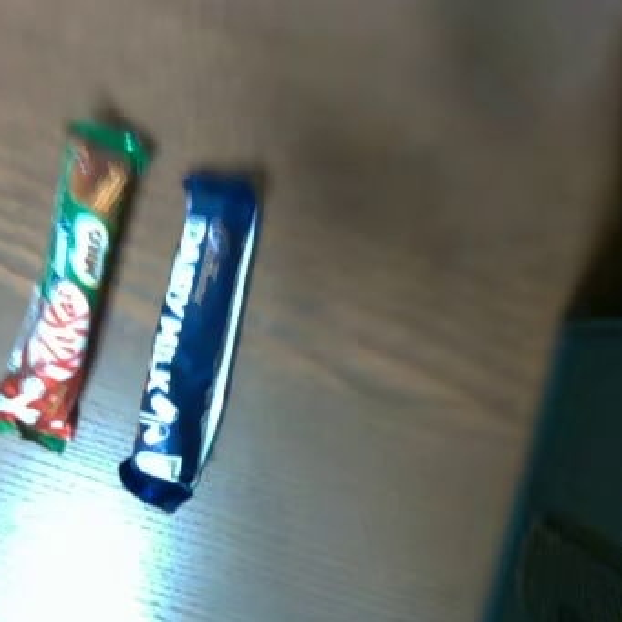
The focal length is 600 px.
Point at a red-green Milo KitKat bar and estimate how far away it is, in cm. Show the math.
Location: (31, 407)
Endpoints: (24, 434), (118, 128)
Size in the image = √((118 − 24)² + (434 − 128)²) = 320 px
True size ≈ 13.9 cm
Depth = focal length × true size / size in the image = 600 × 13.9 / 320 = 26.1 cm
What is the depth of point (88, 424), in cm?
27.4
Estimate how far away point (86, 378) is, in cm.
27.3
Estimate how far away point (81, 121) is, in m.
0.272
